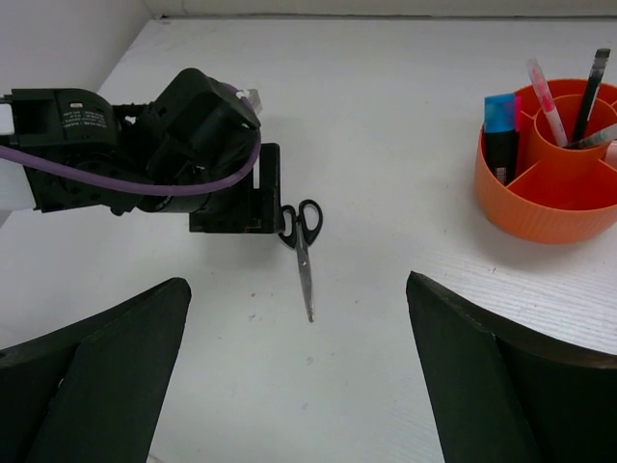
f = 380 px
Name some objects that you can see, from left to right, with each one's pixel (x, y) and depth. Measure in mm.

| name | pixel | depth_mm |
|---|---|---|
| pink pen | [537, 78] | 307 |
| orange pen holder | [557, 195] | 354 |
| black pen | [593, 85] | 308 |

